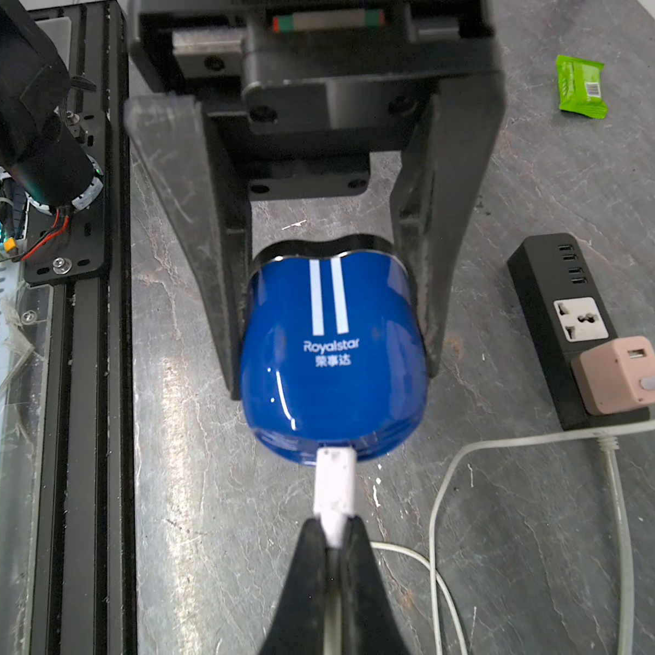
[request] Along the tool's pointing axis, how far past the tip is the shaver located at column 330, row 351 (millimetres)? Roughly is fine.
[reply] ~21mm
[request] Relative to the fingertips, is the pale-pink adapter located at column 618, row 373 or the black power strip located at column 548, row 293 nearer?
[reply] the pale-pink adapter
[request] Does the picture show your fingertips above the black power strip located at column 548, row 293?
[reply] no
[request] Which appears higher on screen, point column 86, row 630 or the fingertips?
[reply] the fingertips
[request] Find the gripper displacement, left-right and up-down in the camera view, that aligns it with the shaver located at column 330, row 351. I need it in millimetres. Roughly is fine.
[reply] 1mm left, 39mm up
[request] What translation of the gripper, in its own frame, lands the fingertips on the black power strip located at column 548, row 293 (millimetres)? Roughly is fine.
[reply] 177mm right, 24mm down, 220mm forward
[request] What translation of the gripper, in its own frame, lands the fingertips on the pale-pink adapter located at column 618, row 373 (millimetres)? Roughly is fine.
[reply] 182mm right, 42mm down, 136mm forward
